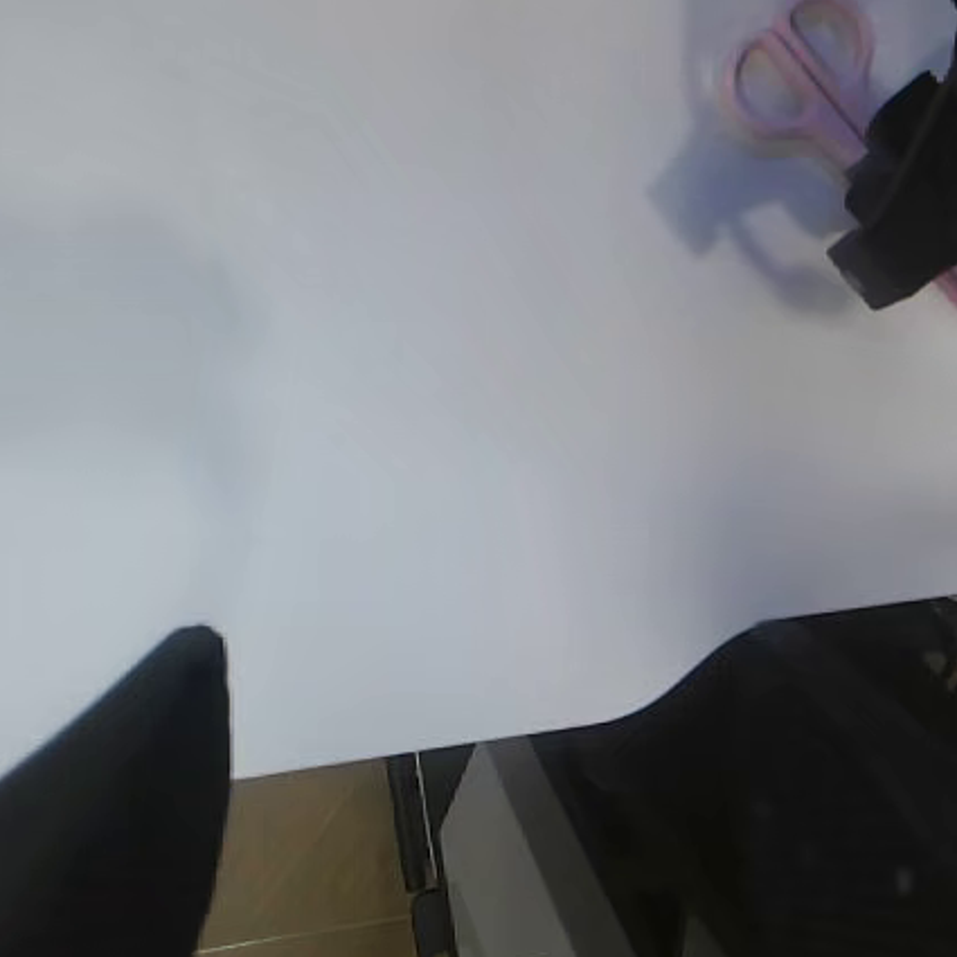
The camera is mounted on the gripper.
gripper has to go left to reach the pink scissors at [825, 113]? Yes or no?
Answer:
No
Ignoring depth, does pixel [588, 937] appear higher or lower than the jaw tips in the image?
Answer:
Lower
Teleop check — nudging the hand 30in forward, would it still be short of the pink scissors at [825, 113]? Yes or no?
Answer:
No
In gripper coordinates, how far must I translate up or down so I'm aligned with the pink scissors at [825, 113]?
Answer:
Up by 1.3in
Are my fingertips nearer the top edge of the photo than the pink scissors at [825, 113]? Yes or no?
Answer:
No
